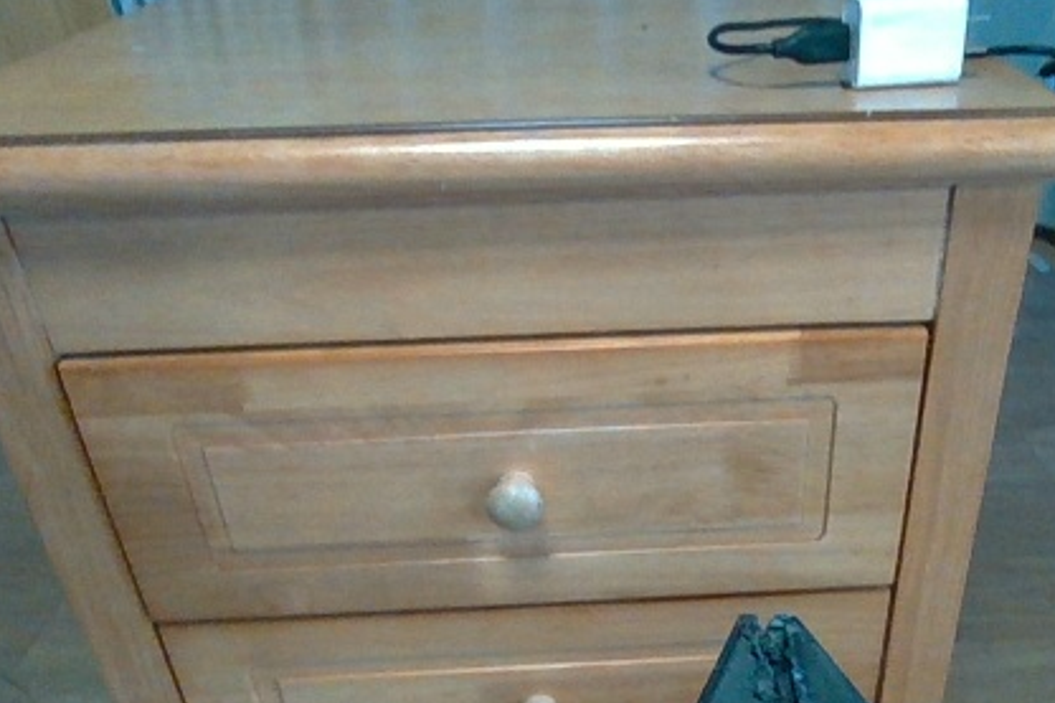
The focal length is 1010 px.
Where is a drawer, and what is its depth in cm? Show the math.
Location: (475, 475)
Edges: (102, 491), (908, 458)
Size in the image = √((908 - 102)² + (491 - 458)²) = 807 px
Real size ≈ 36.9 cm
Distance from the camera = focal length × real size / size in the image = 1010 × 36.9 / 807 = 46.2 cm
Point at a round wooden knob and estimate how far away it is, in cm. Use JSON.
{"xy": [516, 503], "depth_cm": 45.1}
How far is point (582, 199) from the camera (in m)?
0.39
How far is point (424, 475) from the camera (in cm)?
45.9
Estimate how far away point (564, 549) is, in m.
0.49
